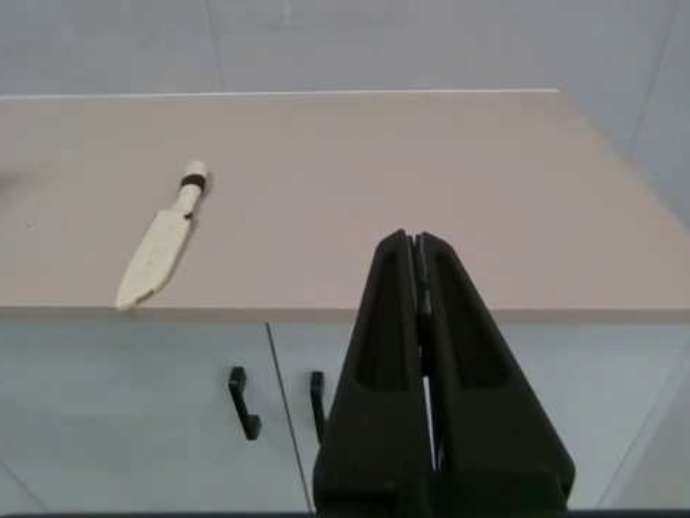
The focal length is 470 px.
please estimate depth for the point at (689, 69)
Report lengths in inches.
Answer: roughly 31 inches
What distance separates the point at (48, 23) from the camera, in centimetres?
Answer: roughly 85 centimetres
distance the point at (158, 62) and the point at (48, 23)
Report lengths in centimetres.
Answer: roughly 19 centimetres
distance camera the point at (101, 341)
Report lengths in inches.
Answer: roughly 19 inches
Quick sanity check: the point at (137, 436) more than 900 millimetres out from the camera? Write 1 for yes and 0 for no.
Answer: 0
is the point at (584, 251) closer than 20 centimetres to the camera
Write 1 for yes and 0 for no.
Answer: 0
